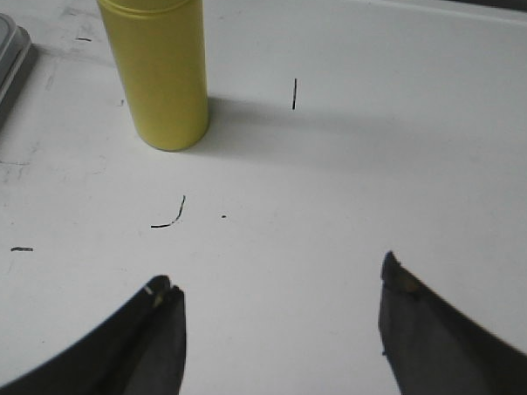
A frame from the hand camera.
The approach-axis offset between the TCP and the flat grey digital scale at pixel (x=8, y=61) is 27.3cm.
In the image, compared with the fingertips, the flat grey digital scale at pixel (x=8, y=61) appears higher.
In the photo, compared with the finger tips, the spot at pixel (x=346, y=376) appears lower.
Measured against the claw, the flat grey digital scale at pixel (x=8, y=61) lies left.
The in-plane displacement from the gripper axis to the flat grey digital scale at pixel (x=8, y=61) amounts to 22.3cm left and 4.2cm up.
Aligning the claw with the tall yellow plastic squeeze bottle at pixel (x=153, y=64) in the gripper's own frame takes 8.0cm left and 4.6cm up.
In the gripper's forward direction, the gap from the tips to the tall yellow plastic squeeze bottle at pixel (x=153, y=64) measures 18.9cm.
